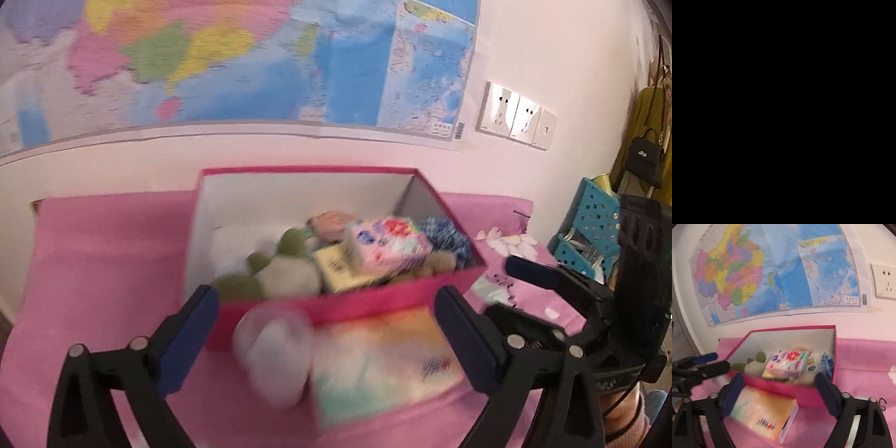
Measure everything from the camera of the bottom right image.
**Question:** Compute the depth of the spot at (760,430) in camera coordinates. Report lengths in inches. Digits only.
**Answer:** 4.6

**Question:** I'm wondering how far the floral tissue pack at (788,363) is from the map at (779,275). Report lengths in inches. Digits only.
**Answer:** 9.4

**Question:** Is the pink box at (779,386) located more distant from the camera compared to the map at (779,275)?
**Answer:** No.

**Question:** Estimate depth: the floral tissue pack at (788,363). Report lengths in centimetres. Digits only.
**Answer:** 19.0

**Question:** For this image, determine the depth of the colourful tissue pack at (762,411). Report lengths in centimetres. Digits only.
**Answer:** 14.7

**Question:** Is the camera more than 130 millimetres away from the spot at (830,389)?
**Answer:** No.

